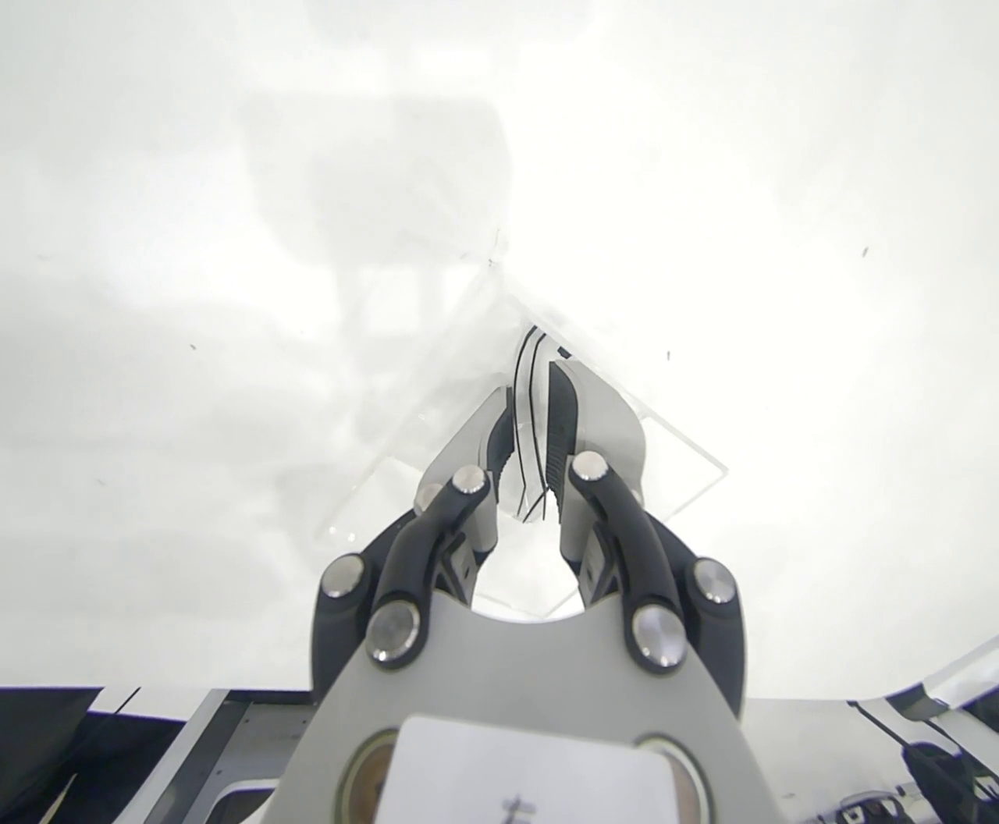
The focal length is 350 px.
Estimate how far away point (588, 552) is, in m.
0.074
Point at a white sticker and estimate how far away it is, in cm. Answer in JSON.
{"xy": [453, 771], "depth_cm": 4.4}
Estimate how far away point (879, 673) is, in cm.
32.8
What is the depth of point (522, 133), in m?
0.097
